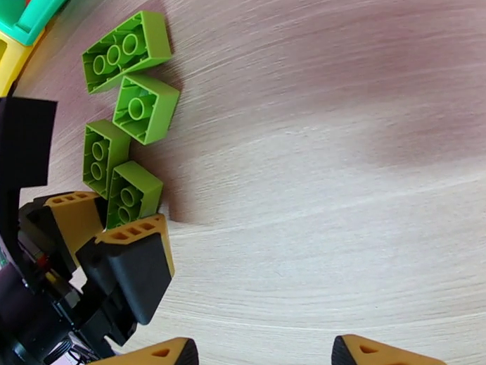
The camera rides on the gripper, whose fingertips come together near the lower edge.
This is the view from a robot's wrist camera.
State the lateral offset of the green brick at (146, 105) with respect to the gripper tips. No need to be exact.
Around 7 cm to the left.
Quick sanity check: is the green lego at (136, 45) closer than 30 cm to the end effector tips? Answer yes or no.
Yes
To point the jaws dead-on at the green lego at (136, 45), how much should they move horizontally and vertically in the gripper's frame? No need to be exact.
It's 7 cm to the left and 10 cm up in the gripper's frame.
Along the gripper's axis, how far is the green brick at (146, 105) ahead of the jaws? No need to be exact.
10 cm or so.
